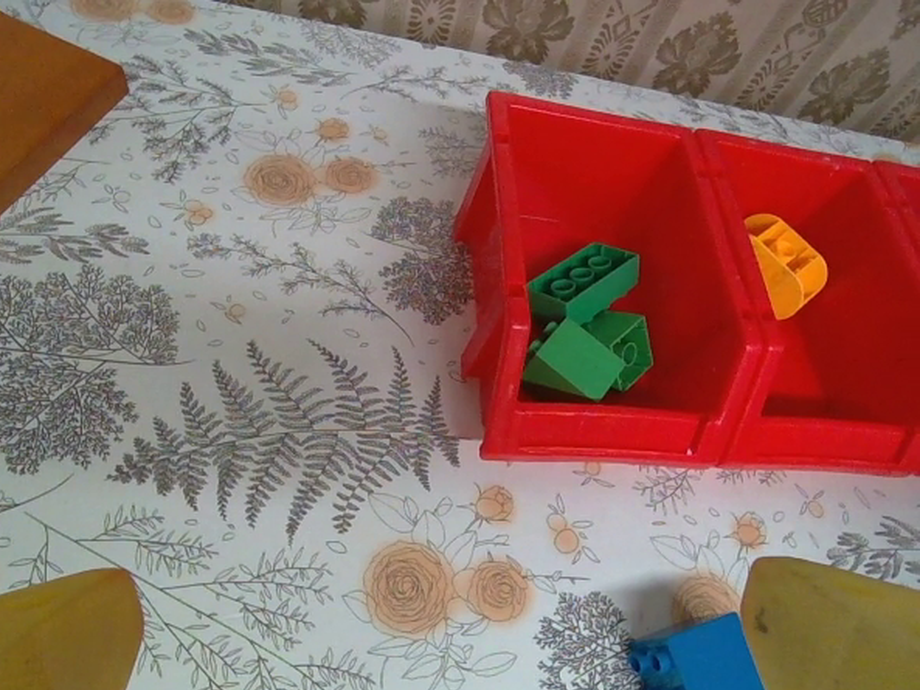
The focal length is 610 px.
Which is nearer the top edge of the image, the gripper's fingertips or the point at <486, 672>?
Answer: The gripper's fingertips
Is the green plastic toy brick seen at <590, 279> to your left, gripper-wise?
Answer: Nope
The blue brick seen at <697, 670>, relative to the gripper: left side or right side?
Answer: Right
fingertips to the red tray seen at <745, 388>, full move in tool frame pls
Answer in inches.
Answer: 5.6 inches to the right, 2.2 inches down, 7.0 inches forward
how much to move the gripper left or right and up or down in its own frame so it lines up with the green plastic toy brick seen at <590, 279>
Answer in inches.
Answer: 3.4 inches to the right, 1.1 inches down
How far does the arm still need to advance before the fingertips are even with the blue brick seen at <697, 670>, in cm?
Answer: 9.8 centimetres
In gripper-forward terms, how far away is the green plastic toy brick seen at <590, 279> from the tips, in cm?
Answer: 25.3 centimetres
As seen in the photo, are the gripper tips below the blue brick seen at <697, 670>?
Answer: Nope
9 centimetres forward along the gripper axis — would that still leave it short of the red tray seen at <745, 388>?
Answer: Yep
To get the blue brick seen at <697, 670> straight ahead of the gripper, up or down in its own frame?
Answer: Down
